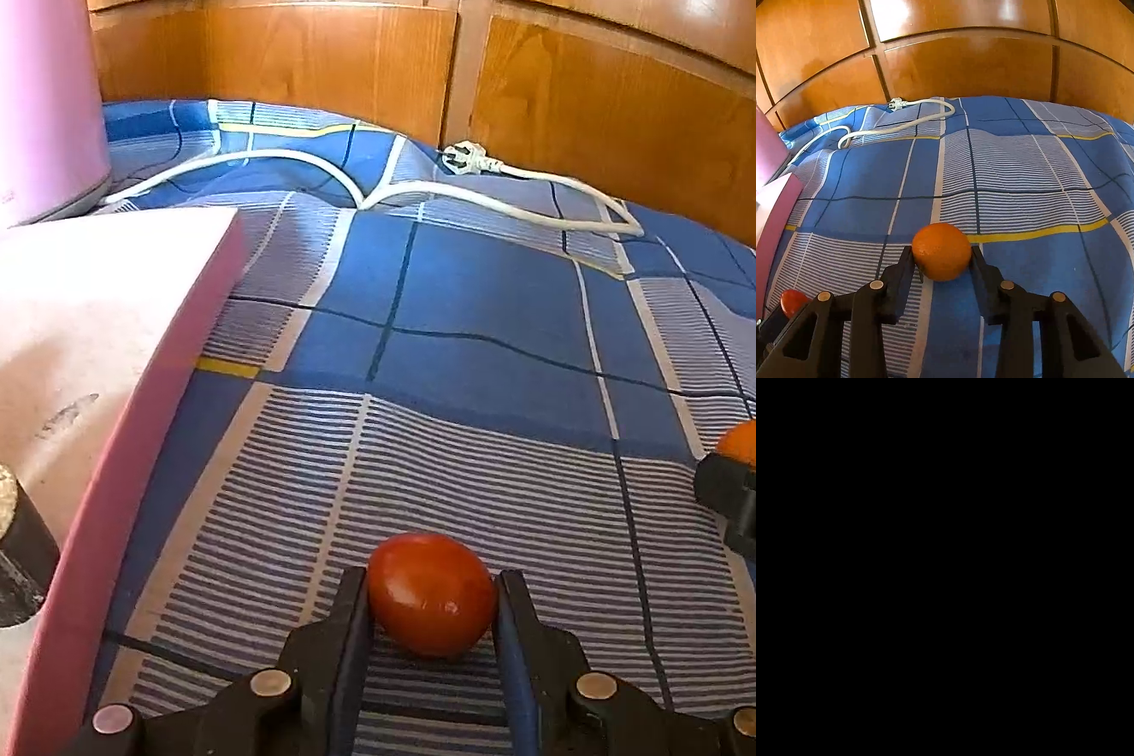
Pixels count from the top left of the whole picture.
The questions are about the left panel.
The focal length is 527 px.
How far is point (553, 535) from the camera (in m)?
0.156
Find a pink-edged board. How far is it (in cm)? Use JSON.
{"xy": [7, 328], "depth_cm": 18.0}
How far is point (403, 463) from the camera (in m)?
0.165
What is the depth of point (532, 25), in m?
0.322
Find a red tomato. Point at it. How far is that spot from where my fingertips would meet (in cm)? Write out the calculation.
Where the fingertips would meet: pixel (428, 582), depth ≈ 13.1 cm
Red tomato: pixel (432, 607), depth ≈ 10.4 cm
Ahead = object depth - fingertip depth = 10.4 - 13.1 = -2.7 cm
Right of the fingertips ≈ 0.1 cm
Down from the fingertips ≈ -0.2 cm
Distance = √(ahead² + right² + down²) = √((-2.7)² + 0.1² + (-0.2)²) = 2.7 cm
